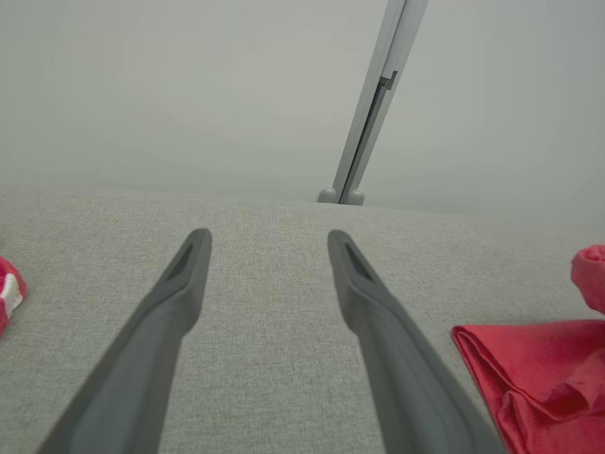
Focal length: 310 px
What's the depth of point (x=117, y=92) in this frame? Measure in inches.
20.5
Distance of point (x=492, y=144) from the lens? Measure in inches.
28.3
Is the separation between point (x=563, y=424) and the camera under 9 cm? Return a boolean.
False
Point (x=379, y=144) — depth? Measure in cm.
67.6
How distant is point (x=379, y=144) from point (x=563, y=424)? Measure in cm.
56.9
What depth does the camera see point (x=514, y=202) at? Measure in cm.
83.6
